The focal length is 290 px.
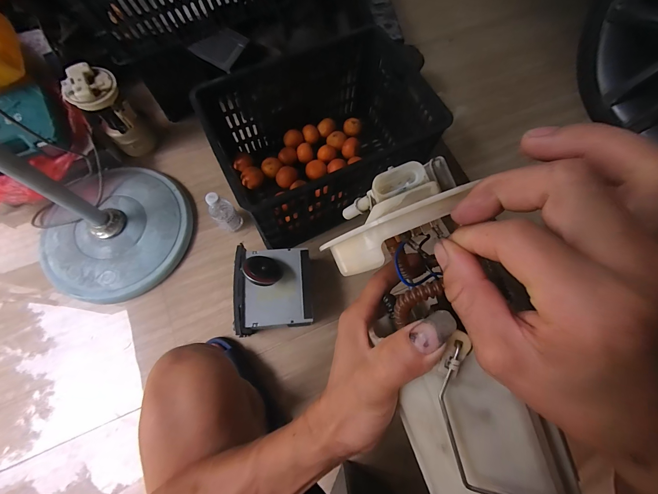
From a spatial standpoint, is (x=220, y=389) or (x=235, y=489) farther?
(x=220, y=389)

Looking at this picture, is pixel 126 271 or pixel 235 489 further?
pixel 126 271

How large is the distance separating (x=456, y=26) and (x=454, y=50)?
0.069 meters

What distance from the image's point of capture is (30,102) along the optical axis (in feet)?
2.302

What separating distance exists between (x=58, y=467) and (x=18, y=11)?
1239 mm

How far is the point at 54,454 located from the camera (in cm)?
63.6

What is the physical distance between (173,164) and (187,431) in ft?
2.644

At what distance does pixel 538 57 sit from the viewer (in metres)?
0.949

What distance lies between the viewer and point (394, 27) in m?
0.913

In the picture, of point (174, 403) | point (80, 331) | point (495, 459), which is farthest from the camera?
point (80, 331)

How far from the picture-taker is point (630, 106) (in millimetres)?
831

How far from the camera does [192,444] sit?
258 mm

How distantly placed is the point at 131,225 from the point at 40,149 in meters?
0.264

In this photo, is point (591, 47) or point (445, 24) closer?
point (591, 47)

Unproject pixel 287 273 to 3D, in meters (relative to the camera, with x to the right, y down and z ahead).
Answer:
(-0.097, 0.061, 0.668)

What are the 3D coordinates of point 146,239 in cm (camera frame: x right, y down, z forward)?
(-48.3, -2.0, 76.7)

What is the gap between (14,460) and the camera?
62.6 cm

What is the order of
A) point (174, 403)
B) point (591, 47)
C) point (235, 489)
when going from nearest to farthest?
point (235, 489) → point (174, 403) → point (591, 47)

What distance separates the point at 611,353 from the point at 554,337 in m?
0.015

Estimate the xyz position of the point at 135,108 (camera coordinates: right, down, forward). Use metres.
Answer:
(-0.571, -0.408, 0.854)

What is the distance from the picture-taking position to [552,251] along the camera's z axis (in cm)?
11.2

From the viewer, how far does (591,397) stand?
0.368 feet

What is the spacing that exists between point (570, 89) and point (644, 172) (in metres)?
1.163
